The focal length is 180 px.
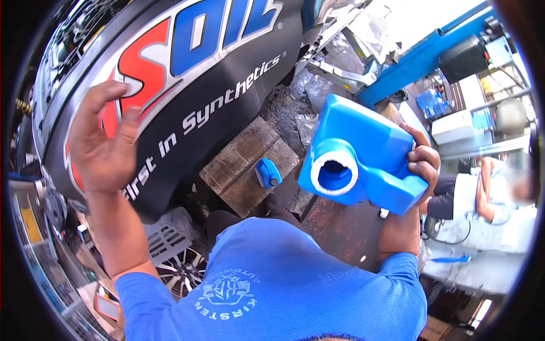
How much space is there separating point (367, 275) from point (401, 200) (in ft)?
0.58

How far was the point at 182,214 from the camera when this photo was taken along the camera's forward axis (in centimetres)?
102.9

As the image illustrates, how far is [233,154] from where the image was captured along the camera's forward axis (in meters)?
1.04

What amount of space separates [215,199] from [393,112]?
222.0cm

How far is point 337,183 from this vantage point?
13.8 cm

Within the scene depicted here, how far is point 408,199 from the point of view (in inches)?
4.39

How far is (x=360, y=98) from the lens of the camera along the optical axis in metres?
1.51

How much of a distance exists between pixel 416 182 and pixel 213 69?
1.098 ft

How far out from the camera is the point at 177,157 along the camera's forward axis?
323mm

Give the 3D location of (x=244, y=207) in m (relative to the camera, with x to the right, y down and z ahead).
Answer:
(-0.184, 0.264, 1.014)

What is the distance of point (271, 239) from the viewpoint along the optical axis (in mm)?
332

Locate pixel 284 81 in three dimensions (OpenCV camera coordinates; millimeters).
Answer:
(61, -527, 1041)

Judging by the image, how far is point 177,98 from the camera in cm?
24.7

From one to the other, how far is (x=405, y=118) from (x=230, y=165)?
2.21 metres

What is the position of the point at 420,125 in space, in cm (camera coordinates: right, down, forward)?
(210.3, -53.6, 184.0)

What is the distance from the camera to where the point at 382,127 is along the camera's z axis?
131 mm
